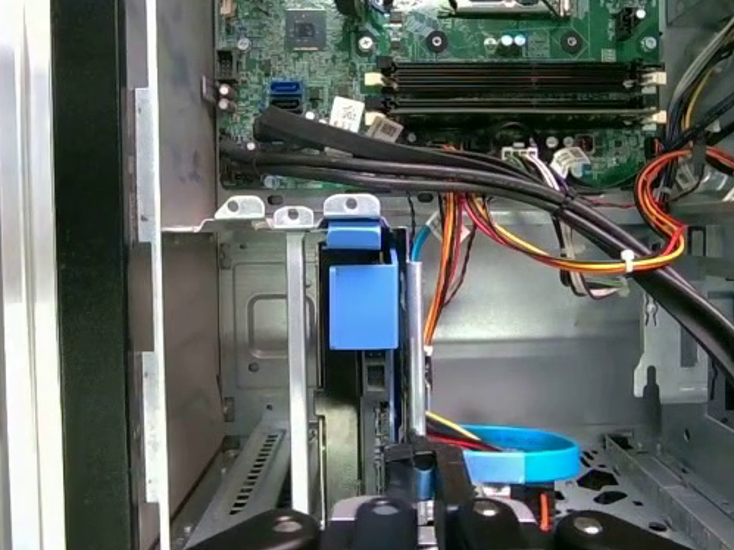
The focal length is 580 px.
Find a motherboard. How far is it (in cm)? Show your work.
Pixel: (475, 15)
Edge pixels: (216, 33), (658, 33)
Size in the image = 658 - 216 = 442 px
True size ≈ 24.3 cm
Distance = focal length * true size / size in the image = 580 * 24.3 / 442 = 31.9 cm
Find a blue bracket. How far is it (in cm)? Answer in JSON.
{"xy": [362, 290], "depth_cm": 17.8}
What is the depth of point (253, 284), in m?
0.33
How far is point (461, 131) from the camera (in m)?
0.31
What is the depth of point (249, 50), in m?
0.31
